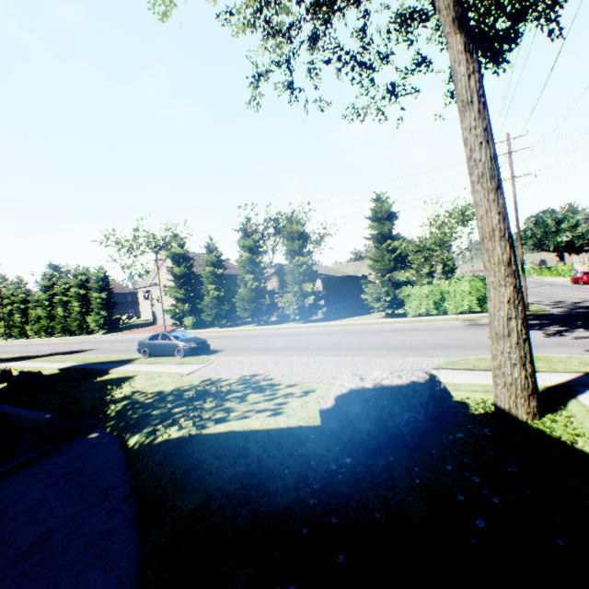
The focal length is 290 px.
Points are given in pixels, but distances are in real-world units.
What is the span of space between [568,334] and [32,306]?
74.6 metres

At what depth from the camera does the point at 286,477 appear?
521 centimetres

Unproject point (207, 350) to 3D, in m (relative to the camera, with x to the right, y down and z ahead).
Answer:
(-5.37, 3.44, 18.17)

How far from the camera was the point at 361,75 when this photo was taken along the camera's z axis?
1035 centimetres

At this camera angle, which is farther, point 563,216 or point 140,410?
point 563,216

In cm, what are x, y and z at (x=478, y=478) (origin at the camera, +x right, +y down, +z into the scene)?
(284, 284, 456)

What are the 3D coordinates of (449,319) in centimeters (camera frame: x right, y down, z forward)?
(1059, 173, 2011)

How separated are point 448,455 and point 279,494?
309 cm

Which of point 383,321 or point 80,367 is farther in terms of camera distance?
point 383,321

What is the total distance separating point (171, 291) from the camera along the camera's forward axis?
3612cm

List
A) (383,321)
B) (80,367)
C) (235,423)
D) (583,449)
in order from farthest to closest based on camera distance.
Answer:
1. (383,321)
2. (80,367)
3. (235,423)
4. (583,449)

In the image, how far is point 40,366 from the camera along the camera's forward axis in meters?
20.5

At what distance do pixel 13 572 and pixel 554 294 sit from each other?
3929cm

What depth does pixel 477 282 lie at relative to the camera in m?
21.4

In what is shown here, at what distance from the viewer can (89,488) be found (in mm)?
6738

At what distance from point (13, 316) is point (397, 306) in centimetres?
7538

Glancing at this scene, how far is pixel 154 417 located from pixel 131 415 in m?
1.27

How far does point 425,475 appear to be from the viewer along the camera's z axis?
15.9 feet

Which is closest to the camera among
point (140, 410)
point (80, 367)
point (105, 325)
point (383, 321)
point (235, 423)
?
point (235, 423)

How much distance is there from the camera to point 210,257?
112 ft

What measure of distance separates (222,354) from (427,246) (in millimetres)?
27278

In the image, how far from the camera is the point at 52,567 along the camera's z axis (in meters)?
4.89

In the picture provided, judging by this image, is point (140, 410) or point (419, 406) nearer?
point (419, 406)
